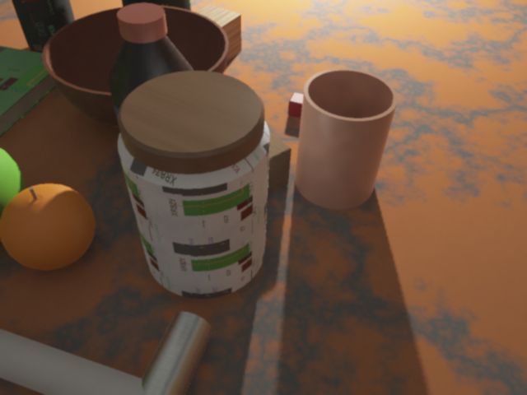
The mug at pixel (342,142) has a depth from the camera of 33.6 centimetres.
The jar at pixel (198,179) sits 24.1 centimetres from the camera.
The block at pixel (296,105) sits 46.4 centimetres from the camera.
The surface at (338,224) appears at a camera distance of 37.5 centimetres.
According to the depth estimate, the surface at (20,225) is 29.9 centimetres from the camera.
